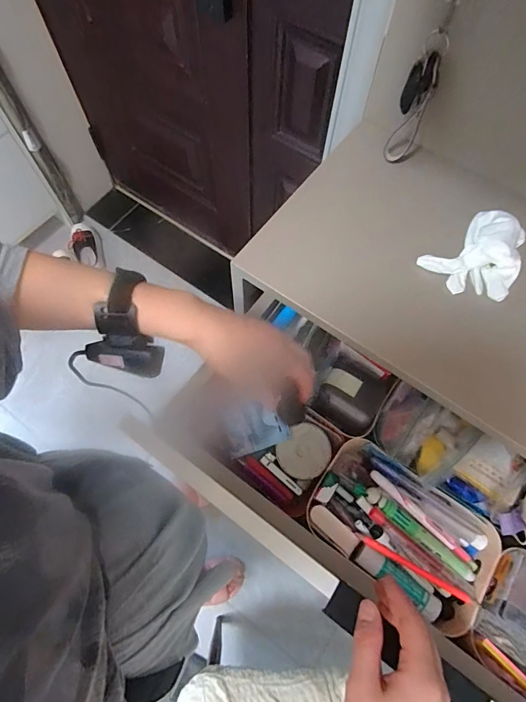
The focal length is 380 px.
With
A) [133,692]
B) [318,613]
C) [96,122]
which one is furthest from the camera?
[96,122]

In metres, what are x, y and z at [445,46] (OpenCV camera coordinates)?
(0.204, -0.340, 0.425)

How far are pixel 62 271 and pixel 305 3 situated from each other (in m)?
0.752

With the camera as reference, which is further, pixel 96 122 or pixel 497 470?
pixel 96 122

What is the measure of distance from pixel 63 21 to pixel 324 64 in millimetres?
926

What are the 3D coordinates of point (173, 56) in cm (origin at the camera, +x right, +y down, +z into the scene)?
(-23.9, -78.5, 101.9)

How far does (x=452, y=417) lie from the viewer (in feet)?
1.583

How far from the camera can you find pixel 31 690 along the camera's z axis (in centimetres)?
19.2

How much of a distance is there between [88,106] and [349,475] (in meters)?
1.648

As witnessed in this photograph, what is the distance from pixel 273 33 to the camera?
80.4 centimetres

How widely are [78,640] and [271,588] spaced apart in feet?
3.717

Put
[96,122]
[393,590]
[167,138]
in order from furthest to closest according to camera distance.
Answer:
[96,122] → [167,138] → [393,590]

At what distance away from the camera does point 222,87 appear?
100.7cm

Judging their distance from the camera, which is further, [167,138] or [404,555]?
[167,138]

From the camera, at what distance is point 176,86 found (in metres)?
1.109

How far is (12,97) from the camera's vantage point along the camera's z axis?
122.4 centimetres

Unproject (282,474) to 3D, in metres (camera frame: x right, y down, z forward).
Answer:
(0.025, 0.160, 0.495)

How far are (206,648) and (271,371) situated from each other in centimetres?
115.3

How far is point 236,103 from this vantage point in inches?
41.07

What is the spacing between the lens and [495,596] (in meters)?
0.426

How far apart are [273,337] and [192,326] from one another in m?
0.080

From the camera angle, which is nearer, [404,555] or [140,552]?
[140,552]

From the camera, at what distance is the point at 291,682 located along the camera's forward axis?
0.761 metres
